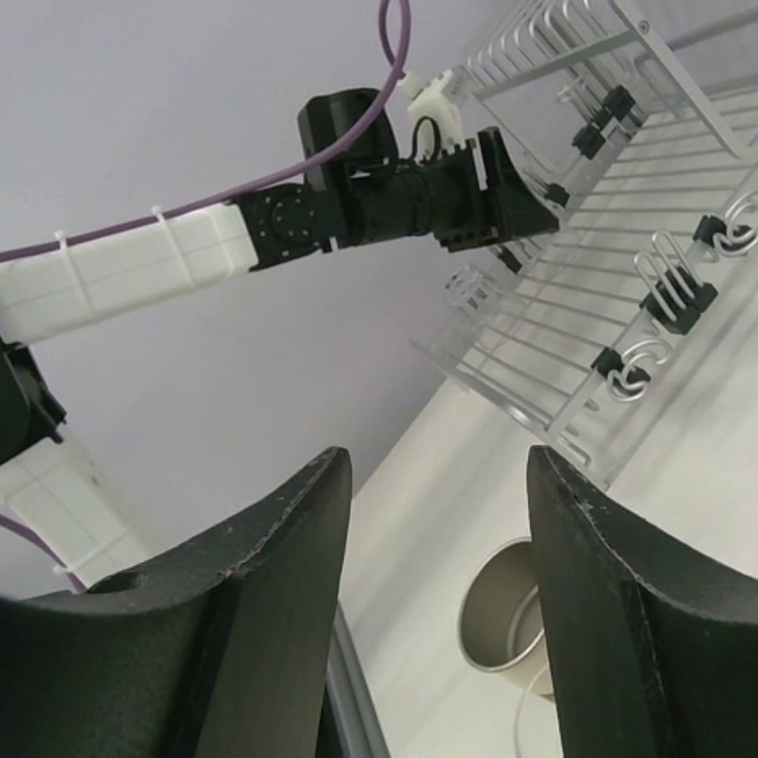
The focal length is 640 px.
Relative to my fingers, the cup at (499, 618) is on my right.
Along the gripper's pointing direction, the cup at (499, 618) lies ahead of the fingertips by six centimetres.
